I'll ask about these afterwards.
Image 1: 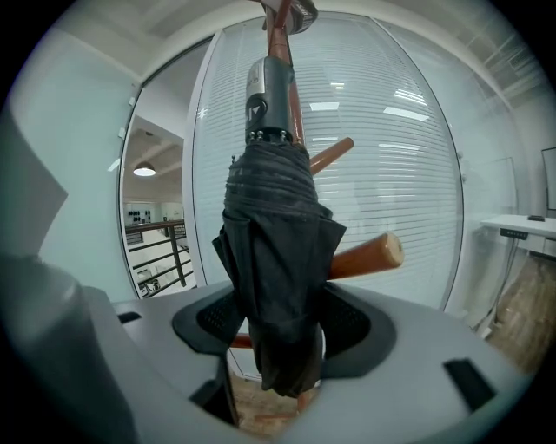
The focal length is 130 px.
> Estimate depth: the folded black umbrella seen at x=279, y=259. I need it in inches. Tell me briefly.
2.9 in.
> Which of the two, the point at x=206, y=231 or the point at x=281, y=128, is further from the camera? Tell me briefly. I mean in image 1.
The point at x=206, y=231 is the farther one.
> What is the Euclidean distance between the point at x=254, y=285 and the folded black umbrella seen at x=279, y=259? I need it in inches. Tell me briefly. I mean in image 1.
Estimated: 0.9 in.
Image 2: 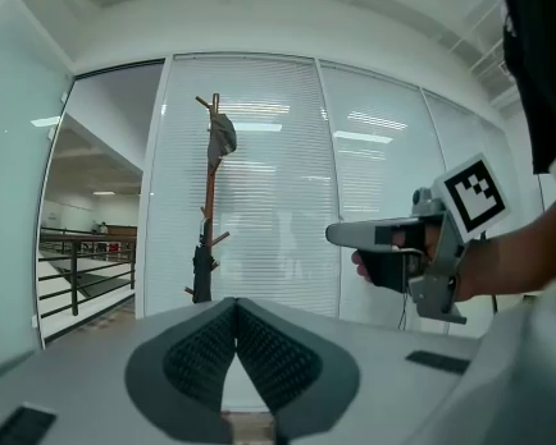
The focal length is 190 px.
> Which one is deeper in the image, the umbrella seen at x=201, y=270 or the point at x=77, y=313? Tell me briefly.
I think the point at x=77, y=313.
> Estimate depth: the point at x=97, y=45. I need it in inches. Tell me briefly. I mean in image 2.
Roughly 30.3 in from the viewpoint.
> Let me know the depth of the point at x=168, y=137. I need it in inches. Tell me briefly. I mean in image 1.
Its depth is about 52.5 in.
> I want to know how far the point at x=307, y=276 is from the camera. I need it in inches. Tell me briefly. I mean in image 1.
3.1 in, roughly.
